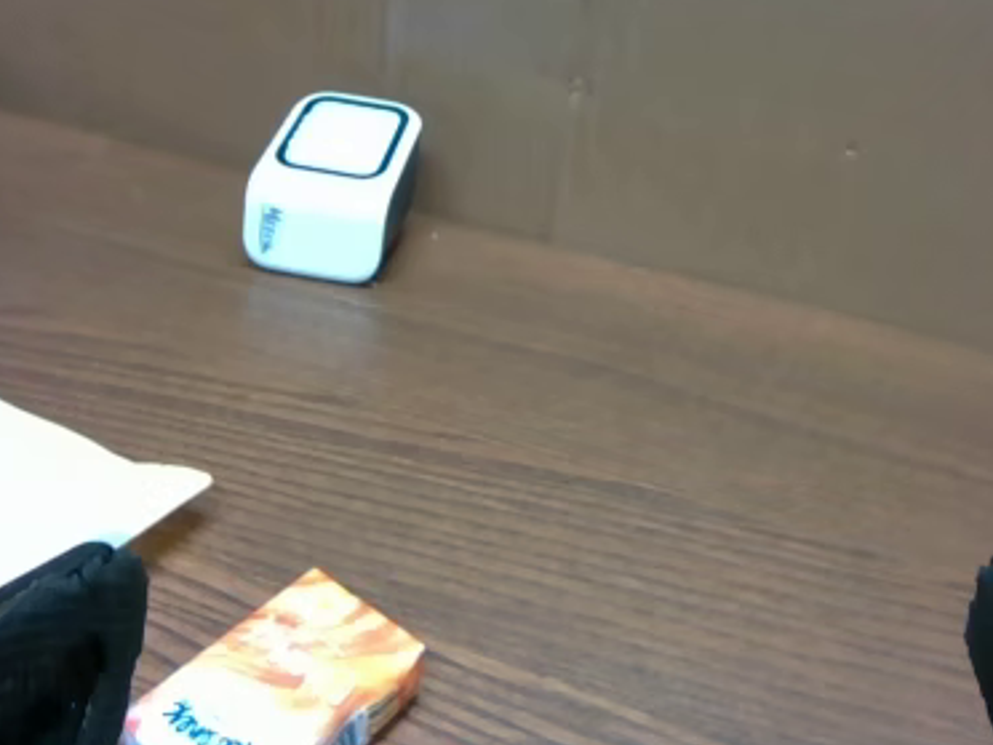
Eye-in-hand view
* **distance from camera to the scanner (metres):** 0.533
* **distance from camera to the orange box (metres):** 0.257
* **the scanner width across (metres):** 0.097
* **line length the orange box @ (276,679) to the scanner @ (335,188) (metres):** 0.331
